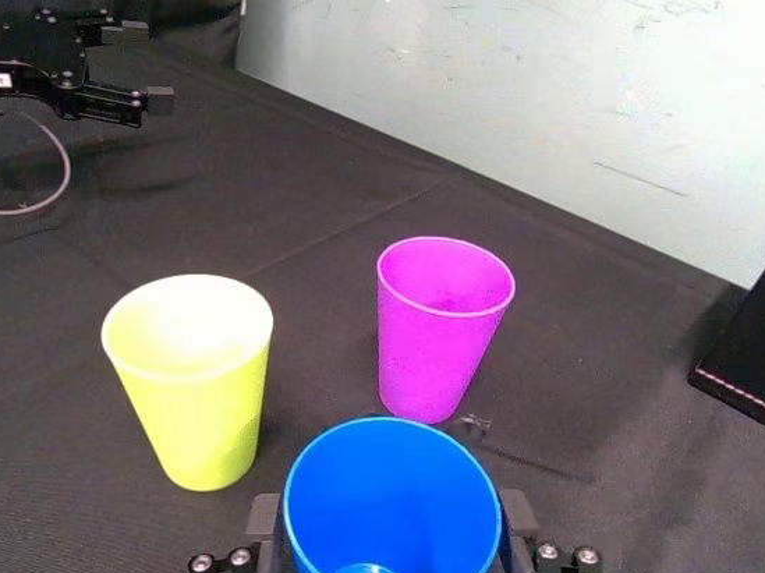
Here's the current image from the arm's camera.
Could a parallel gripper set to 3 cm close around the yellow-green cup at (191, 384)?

no

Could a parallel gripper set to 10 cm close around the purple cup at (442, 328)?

yes

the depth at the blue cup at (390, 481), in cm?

18.8 cm

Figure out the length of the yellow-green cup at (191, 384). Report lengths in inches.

3.6 in

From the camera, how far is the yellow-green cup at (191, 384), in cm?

18.9 cm

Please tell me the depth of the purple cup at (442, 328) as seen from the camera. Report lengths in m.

0.236 m

